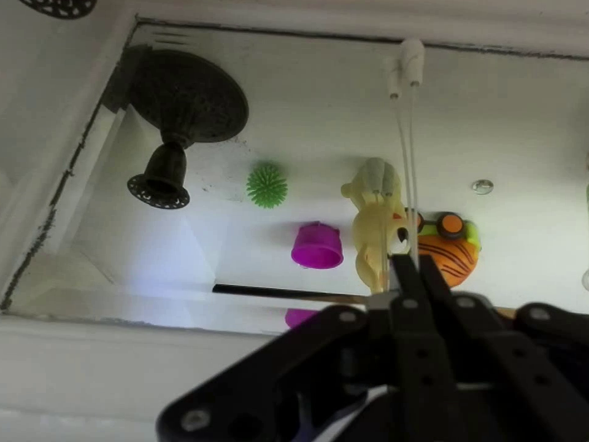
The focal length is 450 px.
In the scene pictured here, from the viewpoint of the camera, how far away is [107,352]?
0.17m

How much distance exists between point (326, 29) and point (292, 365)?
0.24 metres

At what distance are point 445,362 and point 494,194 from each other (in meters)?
0.36

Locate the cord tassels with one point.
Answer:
(408, 65)

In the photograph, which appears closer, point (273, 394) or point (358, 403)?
point (273, 394)

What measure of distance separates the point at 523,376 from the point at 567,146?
0.32 metres

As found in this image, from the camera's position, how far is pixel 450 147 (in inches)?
14.17

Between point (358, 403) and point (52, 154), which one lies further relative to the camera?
point (52, 154)

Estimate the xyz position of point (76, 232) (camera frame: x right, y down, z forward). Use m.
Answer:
(-0.102, 0.005, 0.223)

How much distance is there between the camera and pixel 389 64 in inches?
11.69

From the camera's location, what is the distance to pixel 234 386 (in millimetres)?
95

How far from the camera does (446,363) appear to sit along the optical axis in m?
0.09

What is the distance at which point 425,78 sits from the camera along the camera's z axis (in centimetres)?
30.3

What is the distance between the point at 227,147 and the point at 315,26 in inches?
5.95

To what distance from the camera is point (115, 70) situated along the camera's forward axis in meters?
0.27

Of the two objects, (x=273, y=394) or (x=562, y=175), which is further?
(x=562, y=175)

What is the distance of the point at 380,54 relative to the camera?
0.29 m

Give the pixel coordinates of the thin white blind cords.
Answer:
(411, 166)

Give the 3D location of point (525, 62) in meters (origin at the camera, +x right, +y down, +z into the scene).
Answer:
(0.149, -0.103, 0.280)
